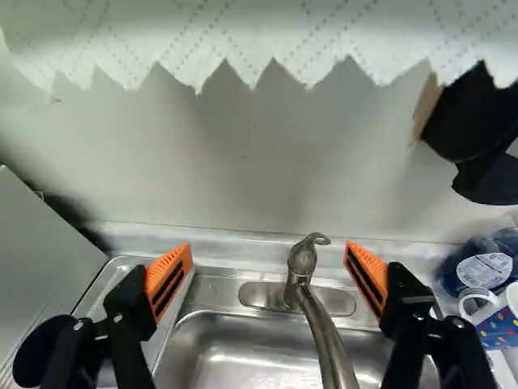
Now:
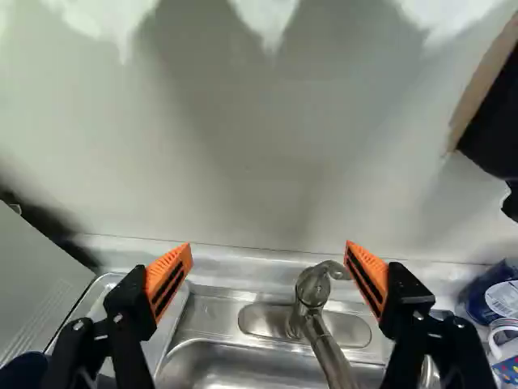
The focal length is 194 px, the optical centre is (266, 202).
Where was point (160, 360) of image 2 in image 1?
[171, 327]
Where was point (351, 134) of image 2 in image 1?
[332, 127]
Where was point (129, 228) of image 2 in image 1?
[140, 214]
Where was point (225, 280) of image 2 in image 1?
[227, 262]
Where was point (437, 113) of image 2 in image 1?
[401, 109]
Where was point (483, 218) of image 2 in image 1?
[451, 200]
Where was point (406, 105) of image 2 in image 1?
[375, 103]
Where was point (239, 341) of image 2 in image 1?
[240, 312]
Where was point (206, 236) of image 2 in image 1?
[210, 220]
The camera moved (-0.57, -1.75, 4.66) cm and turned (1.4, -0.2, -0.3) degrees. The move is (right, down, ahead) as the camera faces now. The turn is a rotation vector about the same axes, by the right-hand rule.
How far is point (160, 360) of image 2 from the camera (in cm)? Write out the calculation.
In image 1: (171, 327)
Lens distortion: small
Corrected for the turn = (171, 327) rotated by (-1.4, 0.2, 0.3) degrees = (170, 333)
Shift in y = 333 − 360 = -27 px
Pixels from centre = 333 − 202 = 131 px
Depth = (focal length × move down − pixels from centre × move ahead) ÷ shift = (194 × (-1.75) − 131 × 4.66) ÷ (-27) = (-339.5 − 610.46) ÷ (-27) = -949.96 ÷ (-27) = 35.2 cm
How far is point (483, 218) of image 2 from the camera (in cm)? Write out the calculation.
In image 1: (451, 200)
Lens distortion: too large to triangulate
Depth by eye ≈ 28.7 cm
